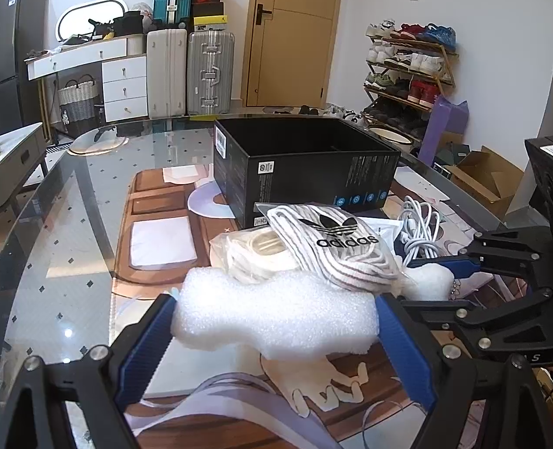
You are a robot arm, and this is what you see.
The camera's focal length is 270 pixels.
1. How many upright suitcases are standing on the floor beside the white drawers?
Two
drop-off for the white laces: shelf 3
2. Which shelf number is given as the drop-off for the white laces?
The white laces should go to shelf 3.
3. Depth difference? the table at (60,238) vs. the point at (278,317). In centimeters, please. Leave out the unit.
9.9
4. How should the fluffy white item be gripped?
Gently, without squashing it
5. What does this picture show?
A robot gripper holds a fluffy white item above a glass-topped table with an open box and bundles of laces or cord, in a room with luggage and a shoe rack.
